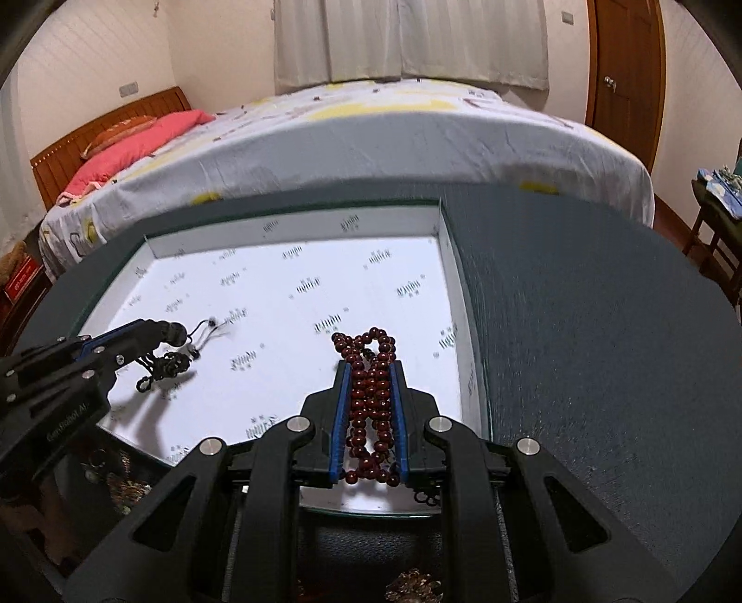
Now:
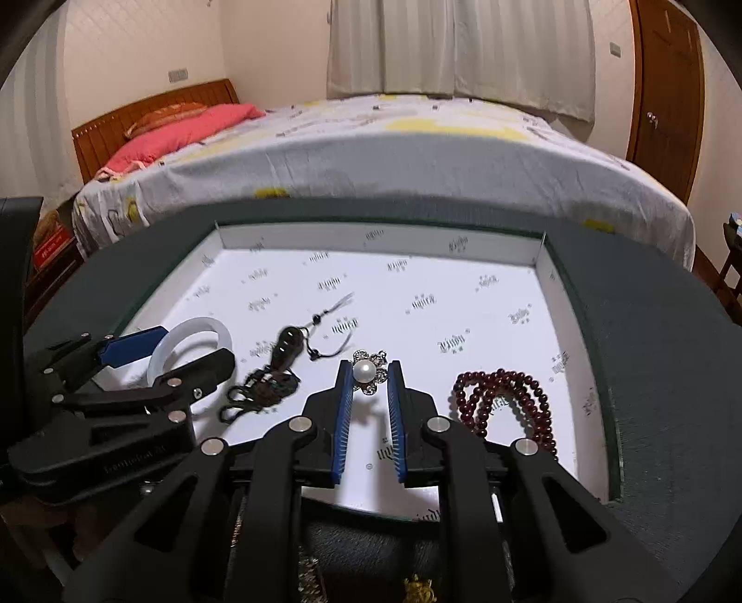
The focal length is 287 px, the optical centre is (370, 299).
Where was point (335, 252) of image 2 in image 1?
[241, 248]
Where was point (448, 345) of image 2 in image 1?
[322, 325]
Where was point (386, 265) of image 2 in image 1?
[282, 253]
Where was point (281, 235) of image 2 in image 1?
[196, 239]
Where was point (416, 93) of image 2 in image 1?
[363, 79]
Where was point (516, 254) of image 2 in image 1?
[414, 225]
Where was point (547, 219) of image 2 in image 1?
[473, 185]
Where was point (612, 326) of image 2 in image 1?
[534, 290]
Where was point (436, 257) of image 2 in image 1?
[331, 239]
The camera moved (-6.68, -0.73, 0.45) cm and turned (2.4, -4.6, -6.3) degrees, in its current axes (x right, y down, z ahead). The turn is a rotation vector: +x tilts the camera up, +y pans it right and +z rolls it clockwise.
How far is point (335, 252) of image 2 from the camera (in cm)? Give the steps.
Match in image 1: (241, 248)
Lens distortion: too large to triangulate
Estimated depth ≈ 26.2 cm
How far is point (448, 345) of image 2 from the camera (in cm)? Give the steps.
Match in image 1: (322, 325)
Lens distortion: small
With the camera's turn undone = (322, 325) rotated by (-2.4, 4.6, 6.3) degrees = (342, 333)
Shift in x = 342 - 448 = -106 px
Pixels from centre = 342 - 370 = -28 px
Depth = (focal length · move right - pixels from centre · move ahead) / shift = (287 · (-6.68) - (-28) · 0.45) / (-106) = (-1917.16 - (-12.6)) / (-106) = -1904.56 / (-106) = 18.0 cm
